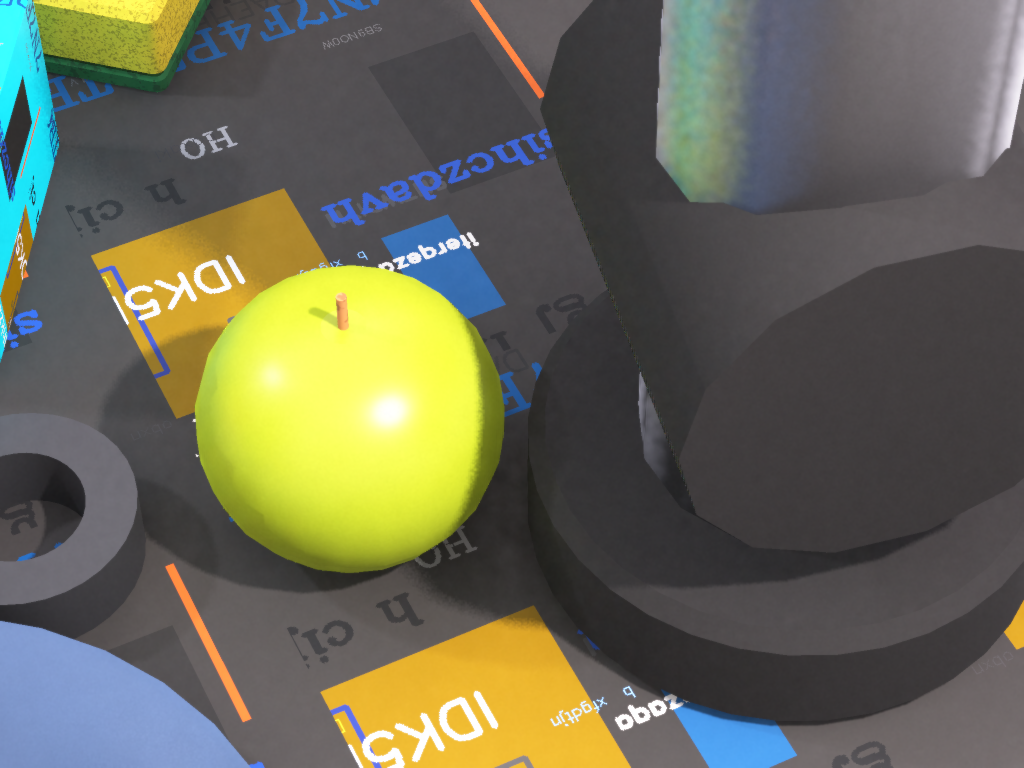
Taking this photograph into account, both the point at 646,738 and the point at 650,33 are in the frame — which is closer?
the point at 650,33

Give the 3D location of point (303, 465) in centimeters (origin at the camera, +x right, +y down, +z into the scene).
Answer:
(-4.6, 1.8, 60.7)

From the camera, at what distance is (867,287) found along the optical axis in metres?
0.520

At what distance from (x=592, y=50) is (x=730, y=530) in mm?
107

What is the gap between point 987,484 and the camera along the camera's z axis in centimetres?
58.4

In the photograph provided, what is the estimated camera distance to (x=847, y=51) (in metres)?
0.495

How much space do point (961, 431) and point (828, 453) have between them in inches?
1.17

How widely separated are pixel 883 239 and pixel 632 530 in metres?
0.123

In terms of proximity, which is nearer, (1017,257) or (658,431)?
(1017,257)

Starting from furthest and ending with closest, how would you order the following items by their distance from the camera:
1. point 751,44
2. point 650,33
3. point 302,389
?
point 302,389 → point 650,33 → point 751,44

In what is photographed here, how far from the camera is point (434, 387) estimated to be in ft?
2.008

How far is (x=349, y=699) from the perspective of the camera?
0.630 meters

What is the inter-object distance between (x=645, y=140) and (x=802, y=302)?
0.062 meters

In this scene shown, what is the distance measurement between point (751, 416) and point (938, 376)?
0.130 ft

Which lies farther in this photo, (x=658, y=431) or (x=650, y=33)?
(x=658, y=431)

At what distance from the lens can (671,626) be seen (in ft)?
1.989

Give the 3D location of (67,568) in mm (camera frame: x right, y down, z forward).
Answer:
(-103, 43, 631)

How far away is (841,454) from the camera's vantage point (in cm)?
56.0

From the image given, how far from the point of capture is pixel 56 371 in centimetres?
69.3

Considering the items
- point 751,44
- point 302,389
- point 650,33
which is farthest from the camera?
point 302,389

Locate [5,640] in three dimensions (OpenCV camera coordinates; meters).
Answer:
(-0.115, 0.058, 0.616)

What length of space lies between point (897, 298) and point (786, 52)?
0.186 ft

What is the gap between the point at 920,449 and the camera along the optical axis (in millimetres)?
567
